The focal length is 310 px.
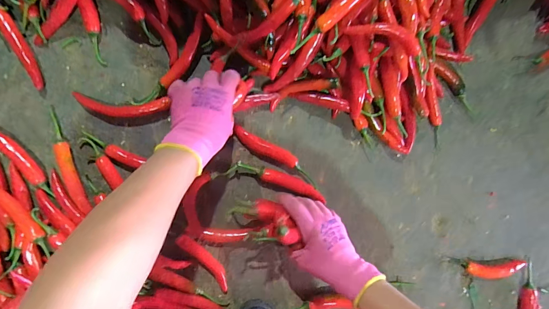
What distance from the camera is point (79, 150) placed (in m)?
0.486

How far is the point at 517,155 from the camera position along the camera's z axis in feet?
1.963

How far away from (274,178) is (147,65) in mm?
277

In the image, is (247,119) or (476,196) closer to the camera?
(247,119)

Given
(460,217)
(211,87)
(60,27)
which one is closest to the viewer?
(211,87)

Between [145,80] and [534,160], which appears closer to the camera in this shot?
[145,80]

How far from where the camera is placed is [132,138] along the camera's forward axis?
495 millimetres

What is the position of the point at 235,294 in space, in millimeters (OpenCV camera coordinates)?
(-65, 233, 509)

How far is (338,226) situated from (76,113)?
1.435 feet

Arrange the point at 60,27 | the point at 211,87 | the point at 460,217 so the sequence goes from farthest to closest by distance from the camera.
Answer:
the point at 460,217 > the point at 60,27 > the point at 211,87

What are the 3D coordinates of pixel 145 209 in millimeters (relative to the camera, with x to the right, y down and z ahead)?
(-118, 50, 280)

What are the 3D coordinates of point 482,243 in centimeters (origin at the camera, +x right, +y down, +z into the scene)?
(39.1, 16.7, 57.5)

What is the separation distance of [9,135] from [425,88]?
677mm

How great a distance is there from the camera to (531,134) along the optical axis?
0.603 meters

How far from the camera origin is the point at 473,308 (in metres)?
0.565

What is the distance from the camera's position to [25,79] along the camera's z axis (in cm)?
47.1

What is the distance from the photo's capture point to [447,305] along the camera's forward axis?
21.71 inches

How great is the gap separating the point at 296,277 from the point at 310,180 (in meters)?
0.167

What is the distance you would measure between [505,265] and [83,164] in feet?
2.499

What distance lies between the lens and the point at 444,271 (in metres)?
0.555

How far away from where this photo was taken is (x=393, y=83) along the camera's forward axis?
1.649ft

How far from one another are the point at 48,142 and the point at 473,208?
29.07 inches

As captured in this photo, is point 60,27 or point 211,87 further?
point 60,27
